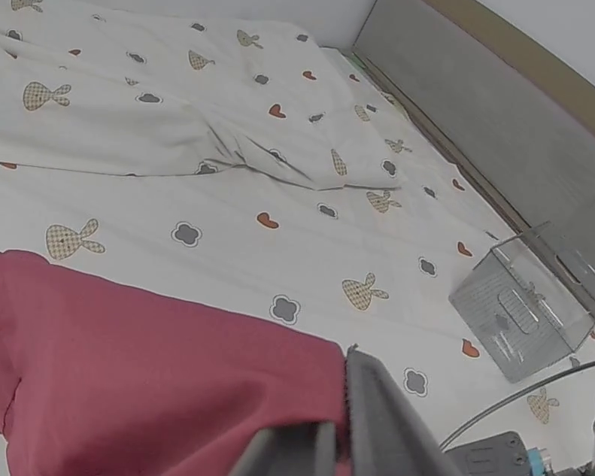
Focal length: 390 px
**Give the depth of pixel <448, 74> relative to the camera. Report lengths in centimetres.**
approximately 109 cm

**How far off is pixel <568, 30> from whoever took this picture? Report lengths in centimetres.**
approximately 85 cm

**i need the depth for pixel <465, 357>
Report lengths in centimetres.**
approximately 66 cm

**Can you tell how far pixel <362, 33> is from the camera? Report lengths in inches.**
approximately 53 in

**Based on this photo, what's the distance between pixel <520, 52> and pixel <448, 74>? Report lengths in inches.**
approximately 9 in

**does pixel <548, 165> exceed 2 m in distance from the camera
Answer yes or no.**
no

